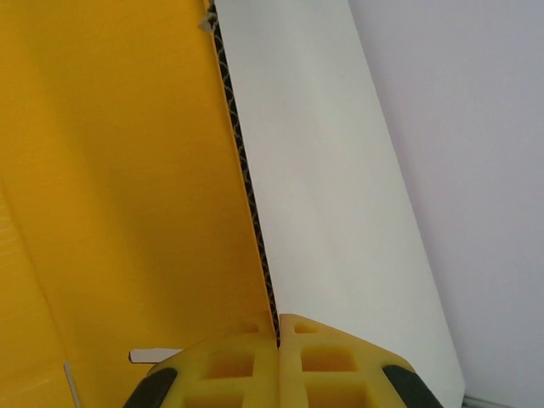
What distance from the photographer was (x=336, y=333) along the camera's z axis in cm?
7.7

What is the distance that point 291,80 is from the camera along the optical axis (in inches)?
12.08

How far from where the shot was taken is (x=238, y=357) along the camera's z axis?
0.235ft

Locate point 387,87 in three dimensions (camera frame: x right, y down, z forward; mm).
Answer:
(148, -152, 430)

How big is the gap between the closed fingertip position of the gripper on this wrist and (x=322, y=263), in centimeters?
21.9

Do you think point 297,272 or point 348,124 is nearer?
point 297,272

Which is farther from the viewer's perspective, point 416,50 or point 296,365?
point 416,50

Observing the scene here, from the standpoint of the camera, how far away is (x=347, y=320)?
1.069 ft

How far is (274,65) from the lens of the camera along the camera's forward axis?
290mm

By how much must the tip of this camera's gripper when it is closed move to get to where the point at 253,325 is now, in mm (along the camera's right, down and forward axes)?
(-6, -5, -11)

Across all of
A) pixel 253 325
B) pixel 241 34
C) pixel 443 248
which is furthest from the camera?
pixel 443 248

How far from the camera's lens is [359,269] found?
35.5 centimetres

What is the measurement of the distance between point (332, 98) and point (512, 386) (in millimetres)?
466

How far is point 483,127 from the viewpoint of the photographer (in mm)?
377

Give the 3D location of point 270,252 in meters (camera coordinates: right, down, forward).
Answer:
(-0.002, 0.039, 0.260)

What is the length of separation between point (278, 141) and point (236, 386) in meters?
0.24

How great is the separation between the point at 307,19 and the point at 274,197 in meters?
0.20

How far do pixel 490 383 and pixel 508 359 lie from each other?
2.27 inches

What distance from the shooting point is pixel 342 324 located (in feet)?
1.05

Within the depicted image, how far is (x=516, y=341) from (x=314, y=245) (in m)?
0.34

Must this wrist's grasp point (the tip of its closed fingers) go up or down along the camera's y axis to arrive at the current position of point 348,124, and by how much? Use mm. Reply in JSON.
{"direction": "up", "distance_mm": 125}

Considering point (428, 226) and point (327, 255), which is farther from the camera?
point (428, 226)

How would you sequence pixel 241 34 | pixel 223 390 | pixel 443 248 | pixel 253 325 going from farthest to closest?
pixel 443 248
pixel 241 34
pixel 253 325
pixel 223 390

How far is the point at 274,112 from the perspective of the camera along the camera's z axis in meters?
0.28

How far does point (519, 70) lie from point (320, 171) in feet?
0.78

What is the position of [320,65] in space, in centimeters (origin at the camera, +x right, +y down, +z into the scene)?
(4.8, -14.3, 34.5)

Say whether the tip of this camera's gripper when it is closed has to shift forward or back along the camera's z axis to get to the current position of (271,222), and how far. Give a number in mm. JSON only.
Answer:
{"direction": "forward", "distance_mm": 171}
